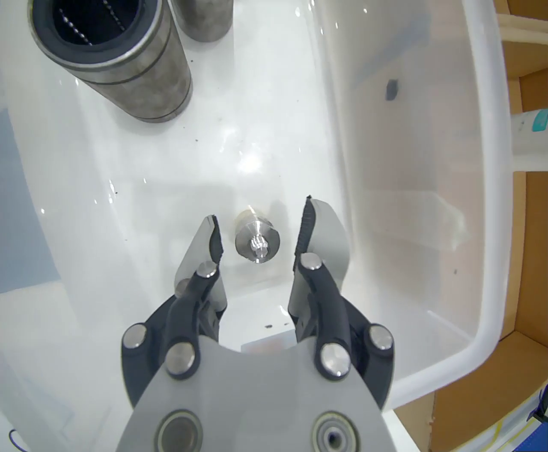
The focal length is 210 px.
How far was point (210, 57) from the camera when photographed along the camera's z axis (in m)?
0.14

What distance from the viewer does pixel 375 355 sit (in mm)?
62

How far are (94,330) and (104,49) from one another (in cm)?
18.0

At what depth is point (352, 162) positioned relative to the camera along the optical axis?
0.15m

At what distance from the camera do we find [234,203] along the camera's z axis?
0.15m

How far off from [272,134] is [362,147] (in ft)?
0.21

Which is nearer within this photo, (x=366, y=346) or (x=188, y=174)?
(x=366, y=346)

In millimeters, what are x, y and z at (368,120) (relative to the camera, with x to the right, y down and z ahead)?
(64, -61, 123)

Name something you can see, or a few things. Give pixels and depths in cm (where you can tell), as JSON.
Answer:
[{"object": "grey cylinder", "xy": [200, 19], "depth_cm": 11.2}, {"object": "large sleeve", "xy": [111, 64], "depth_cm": 7.0}, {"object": "small silver stud", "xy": [257, 242]}]

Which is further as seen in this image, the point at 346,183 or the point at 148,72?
the point at 346,183

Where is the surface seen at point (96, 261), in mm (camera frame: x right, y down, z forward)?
(-121, 31, 143)

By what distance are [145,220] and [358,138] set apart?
6.24 inches

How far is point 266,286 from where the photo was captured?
168 millimetres

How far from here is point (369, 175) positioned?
0.14 metres

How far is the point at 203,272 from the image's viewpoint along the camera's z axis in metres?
0.09

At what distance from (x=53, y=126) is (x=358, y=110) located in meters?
0.20

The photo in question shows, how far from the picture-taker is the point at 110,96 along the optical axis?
90mm
